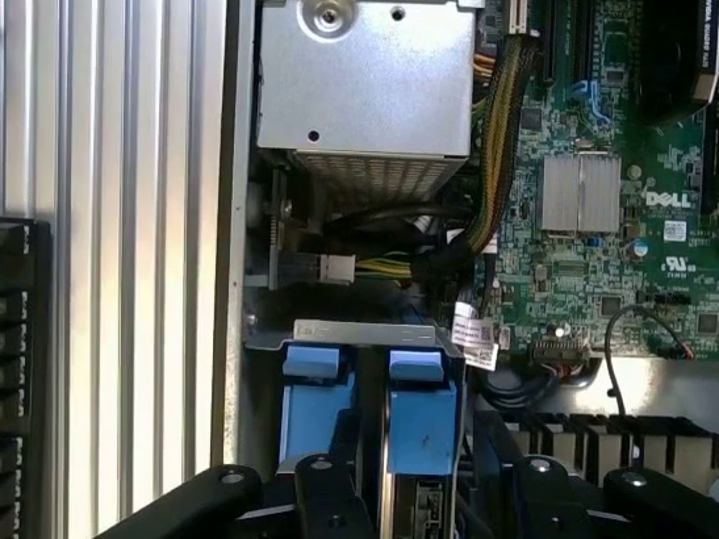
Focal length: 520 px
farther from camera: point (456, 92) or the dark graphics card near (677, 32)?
I think the dark graphics card near (677, 32).

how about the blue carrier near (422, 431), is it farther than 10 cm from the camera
yes

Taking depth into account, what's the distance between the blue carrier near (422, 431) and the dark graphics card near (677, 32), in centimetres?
The distance is about 22.5 cm.

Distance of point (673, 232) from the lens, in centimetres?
The depth is 29.3 cm.

